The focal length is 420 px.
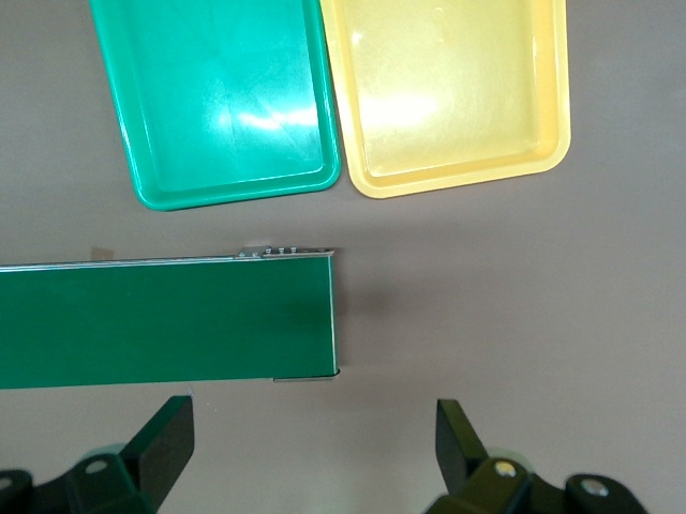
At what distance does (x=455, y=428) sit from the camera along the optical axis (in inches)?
4.91

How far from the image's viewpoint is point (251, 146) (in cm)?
51.0

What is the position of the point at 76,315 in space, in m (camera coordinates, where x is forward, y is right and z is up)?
(0.484, -0.317, -0.067)

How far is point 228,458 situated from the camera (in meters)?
0.611

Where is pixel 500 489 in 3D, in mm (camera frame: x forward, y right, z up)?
(97, 36, -55)

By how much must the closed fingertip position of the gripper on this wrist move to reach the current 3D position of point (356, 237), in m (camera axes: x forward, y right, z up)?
(0.373, 0.025, 0.088)

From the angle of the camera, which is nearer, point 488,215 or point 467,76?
point 467,76

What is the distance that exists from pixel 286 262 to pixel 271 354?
4.56 inches

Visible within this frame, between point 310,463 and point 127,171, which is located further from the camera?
point 310,463

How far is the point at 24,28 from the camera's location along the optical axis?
1.576 feet

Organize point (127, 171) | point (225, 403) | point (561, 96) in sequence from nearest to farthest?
1. point (561, 96)
2. point (127, 171)
3. point (225, 403)

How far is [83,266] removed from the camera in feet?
1.556

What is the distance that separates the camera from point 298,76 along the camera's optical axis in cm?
49.2

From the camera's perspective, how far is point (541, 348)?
0.573m

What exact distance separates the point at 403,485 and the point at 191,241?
18.65 inches

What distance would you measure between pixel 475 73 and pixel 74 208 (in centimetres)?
52.7

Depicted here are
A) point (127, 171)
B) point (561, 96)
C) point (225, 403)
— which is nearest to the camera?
point (561, 96)

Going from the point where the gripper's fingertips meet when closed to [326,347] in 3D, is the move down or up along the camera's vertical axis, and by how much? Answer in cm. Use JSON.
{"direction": "down", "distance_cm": 4.7}

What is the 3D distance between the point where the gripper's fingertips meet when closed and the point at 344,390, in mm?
441

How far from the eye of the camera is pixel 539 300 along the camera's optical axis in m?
0.557

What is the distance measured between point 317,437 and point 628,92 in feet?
2.002

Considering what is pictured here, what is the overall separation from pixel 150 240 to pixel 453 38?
45.0cm

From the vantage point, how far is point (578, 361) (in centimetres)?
57.8

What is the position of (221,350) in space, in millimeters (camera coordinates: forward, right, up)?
(495, -149, -110)

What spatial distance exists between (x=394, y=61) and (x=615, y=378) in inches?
20.78

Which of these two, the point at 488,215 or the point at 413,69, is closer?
the point at 413,69

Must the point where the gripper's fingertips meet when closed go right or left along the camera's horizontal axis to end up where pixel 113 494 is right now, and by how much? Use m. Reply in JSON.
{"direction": "left", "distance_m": 0.043}
